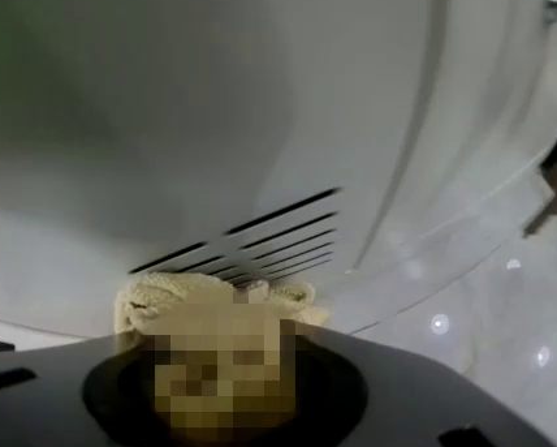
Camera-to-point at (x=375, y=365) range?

approx. 54 mm

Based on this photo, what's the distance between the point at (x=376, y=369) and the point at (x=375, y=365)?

approx. 2 mm

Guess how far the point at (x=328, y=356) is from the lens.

approx. 62 mm

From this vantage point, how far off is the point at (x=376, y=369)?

approx. 53 mm

